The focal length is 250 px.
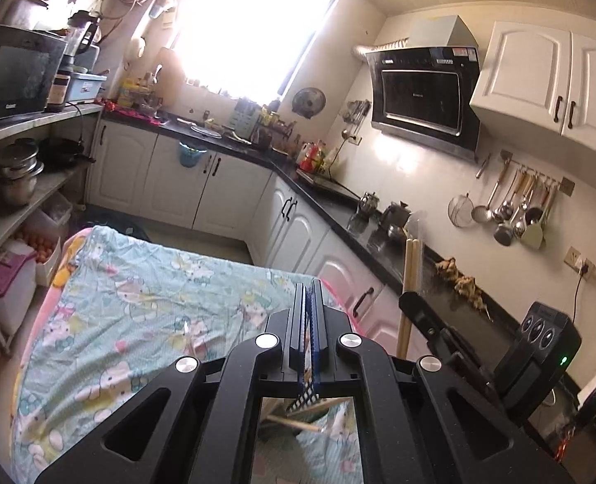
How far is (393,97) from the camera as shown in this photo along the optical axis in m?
1.366

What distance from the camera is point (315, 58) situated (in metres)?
1.855

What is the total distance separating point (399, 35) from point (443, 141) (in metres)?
1.404

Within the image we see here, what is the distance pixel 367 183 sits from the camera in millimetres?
1718

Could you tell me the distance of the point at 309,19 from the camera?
5.569 ft

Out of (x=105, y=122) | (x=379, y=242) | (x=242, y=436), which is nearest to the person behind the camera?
(x=242, y=436)

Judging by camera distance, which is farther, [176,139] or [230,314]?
[176,139]

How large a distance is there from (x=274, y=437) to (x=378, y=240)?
2.805 feet

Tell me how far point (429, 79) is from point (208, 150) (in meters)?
1.383

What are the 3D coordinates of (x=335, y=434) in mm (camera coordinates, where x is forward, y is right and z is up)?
(366, 65, -355)

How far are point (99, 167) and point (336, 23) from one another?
232.5 cm

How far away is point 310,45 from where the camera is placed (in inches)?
70.10

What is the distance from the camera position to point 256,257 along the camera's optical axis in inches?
66.51

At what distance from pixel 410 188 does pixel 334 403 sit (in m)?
1.367

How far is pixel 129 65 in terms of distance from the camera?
126.5 centimetres

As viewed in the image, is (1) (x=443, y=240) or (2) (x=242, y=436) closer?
(2) (x=242, y=436)

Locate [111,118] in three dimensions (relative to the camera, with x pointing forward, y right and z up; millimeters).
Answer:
(1095, -1143, 729)

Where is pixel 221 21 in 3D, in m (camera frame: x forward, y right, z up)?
(1.464, -0.667, 1.853)

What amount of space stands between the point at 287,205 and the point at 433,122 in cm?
96.9

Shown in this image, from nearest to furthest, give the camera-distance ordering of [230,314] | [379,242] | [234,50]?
[230,314] → [379,242] → [234,50]

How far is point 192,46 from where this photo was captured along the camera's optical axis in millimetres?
1501

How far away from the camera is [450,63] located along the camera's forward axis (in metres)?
0.839
